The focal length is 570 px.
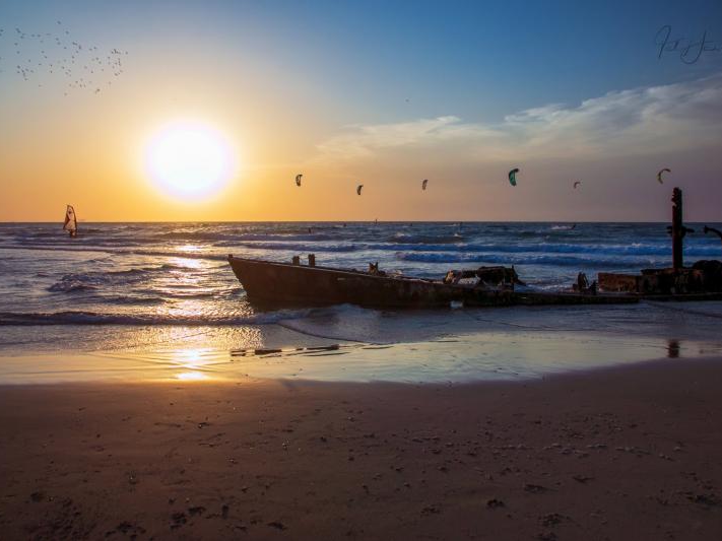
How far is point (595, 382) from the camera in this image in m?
5.19

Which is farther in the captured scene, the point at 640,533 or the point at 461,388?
the point at 461,388

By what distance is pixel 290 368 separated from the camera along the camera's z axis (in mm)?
5996

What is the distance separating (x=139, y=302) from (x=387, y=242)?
133 feet

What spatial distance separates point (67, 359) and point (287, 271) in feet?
20.3

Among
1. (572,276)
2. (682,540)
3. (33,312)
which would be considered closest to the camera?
(682,540)

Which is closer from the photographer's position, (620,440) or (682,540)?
(682,540)

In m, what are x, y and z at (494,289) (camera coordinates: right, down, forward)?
(2.67, 0.39, 11.44)

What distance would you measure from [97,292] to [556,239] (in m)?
43.5

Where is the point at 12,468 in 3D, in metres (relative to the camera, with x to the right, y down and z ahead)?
(-1.92, 1.09, 3.16)

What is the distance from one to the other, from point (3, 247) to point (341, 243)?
84.7 ft

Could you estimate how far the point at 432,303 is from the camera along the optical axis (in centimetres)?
1139

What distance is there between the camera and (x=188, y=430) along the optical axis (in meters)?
3.75

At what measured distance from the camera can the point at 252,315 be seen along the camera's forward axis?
36.2ft

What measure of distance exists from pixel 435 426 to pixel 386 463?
75cm

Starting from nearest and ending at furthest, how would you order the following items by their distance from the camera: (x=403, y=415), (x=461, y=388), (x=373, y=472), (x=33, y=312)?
(x=373, y=472) < (x=403, y=415) < (x=461, y=388) < (x=33, y=312)

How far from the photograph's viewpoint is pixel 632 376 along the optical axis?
5468mm

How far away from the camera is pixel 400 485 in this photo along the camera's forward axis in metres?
2.89

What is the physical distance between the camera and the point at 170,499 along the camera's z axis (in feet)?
9.04

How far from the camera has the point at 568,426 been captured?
385 centimetres

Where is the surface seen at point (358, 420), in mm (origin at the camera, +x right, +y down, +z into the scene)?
(-13, 1046, 3979)

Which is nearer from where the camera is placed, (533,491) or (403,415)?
(533,491)

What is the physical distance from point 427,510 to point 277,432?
1353 millimetres
